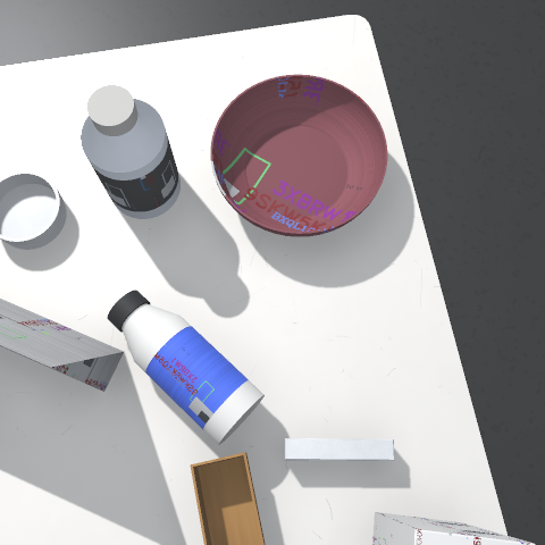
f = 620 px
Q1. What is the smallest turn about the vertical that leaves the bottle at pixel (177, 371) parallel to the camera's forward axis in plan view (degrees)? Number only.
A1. 49

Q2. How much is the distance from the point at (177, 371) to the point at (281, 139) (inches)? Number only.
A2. 8.5

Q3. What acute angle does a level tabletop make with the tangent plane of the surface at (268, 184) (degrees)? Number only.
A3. 0

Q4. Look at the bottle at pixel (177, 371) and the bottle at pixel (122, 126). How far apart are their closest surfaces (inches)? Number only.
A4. 2.6

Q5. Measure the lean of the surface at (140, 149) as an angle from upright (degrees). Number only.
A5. 34

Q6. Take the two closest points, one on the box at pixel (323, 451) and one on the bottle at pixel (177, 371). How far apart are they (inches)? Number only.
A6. 1.2

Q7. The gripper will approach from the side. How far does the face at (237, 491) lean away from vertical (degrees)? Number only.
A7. 90

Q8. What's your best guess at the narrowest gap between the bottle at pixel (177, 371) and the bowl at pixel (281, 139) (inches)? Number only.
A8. 3.4

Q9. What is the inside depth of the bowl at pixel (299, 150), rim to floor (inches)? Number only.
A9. 1.3

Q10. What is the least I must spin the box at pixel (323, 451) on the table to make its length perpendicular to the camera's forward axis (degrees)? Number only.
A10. 0

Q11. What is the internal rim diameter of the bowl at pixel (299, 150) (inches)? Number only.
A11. 5.2

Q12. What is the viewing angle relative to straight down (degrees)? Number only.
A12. 17

